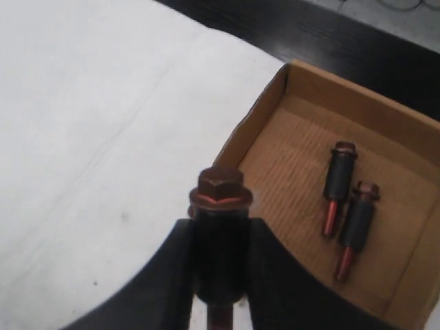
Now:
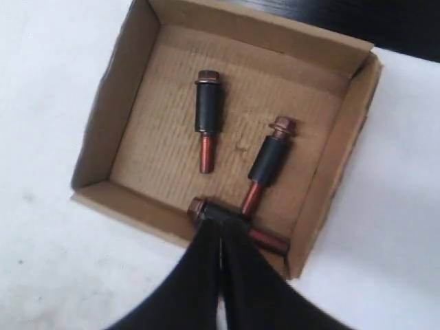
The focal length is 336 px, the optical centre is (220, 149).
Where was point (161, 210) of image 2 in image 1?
hidden
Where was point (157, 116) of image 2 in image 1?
[266, 168]
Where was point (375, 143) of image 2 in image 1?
out of view
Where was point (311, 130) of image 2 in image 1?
[411, 212]
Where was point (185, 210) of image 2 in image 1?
hidden
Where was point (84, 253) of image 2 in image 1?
hidden
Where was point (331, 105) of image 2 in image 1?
[431, 193]
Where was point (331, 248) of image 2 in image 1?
out of view
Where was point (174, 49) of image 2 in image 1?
[291, 115]
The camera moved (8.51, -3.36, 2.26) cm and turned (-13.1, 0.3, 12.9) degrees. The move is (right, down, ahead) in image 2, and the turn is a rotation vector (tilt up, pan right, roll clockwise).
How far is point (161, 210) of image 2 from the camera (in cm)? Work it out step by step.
Match in image 1: hidden, so can't triangulate
Depth ≈ 26.0 cm
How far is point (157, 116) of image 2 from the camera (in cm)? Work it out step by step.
Match in image 1: (266, 168)
Lens distortion: small
Corrected for the turn = (266, 168) rotated by (13.1, -0.3, -12.9) degrees = (259, 80)
Shift in x = 259 - 157 = 102 px
Pixels from centre = 259 - 220 = 39 px
Depth = (focal length * move right - pixels from centre * move ahead) / shift = (336 * 8.51 - 39 * 2.26) / 102 = (2859.36 - 88.14) / 102 = 2771.22 / 102 = 27.2 cm
